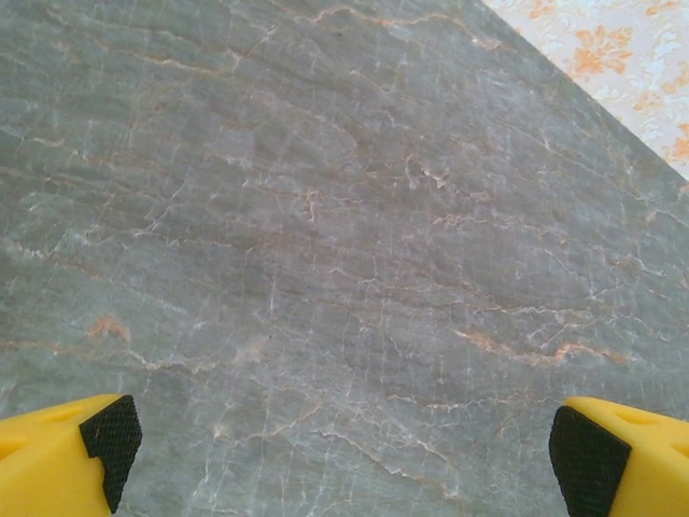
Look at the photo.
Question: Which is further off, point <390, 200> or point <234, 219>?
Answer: Point <390, 200>

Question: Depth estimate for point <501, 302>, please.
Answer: 0.321 m

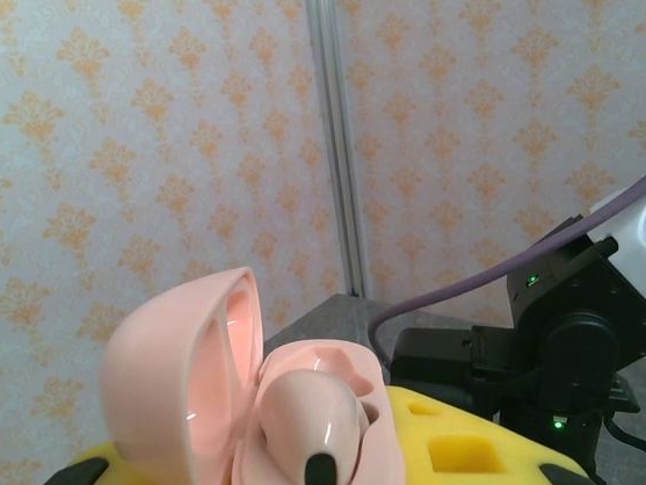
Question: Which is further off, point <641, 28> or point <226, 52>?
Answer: Point <226, 52>

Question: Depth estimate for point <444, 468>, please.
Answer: 0.070 m

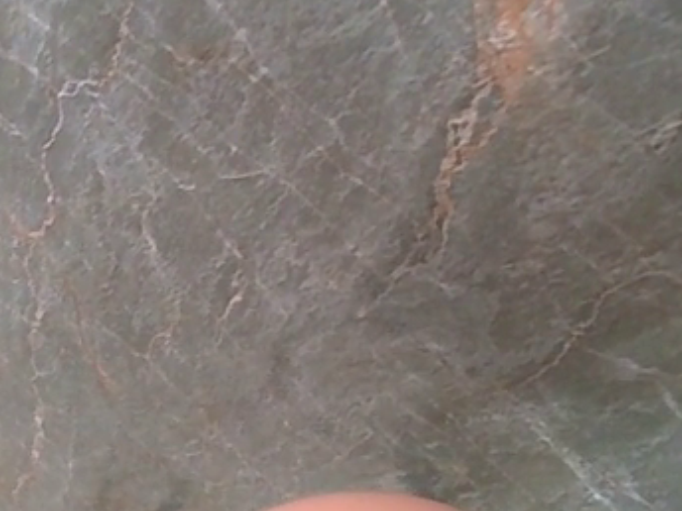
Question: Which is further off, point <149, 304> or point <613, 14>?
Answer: Point <149, 304>

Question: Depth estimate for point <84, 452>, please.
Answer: 0.197 m

